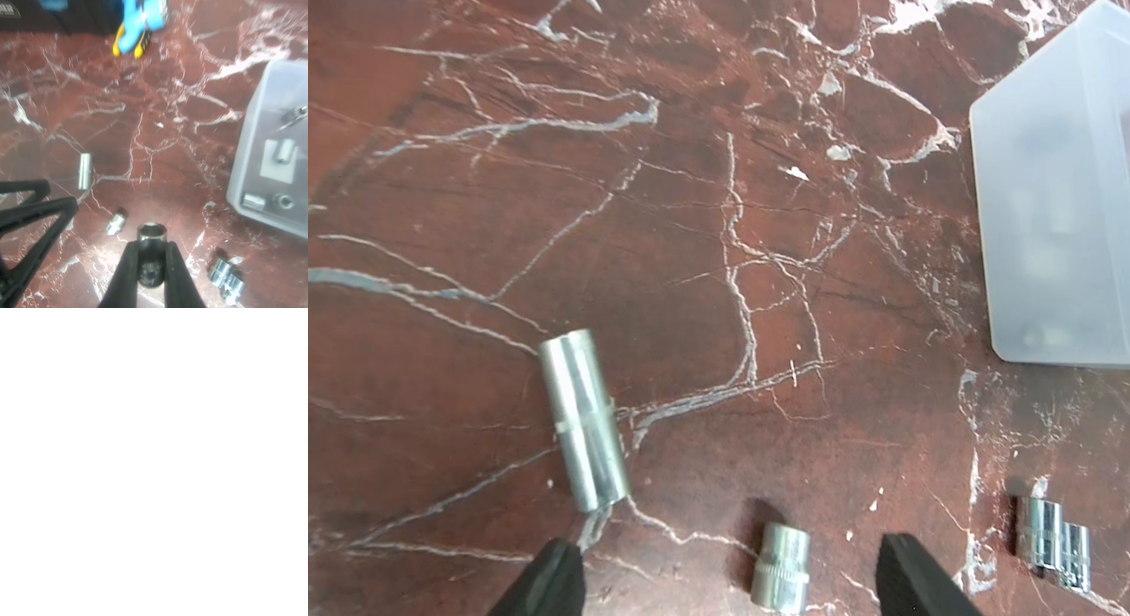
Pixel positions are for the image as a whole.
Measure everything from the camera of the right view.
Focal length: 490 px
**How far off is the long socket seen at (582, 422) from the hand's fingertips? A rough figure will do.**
~0.06 m

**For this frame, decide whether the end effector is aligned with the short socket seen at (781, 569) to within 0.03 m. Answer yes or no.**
no

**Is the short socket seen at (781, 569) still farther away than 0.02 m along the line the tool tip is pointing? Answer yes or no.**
yes

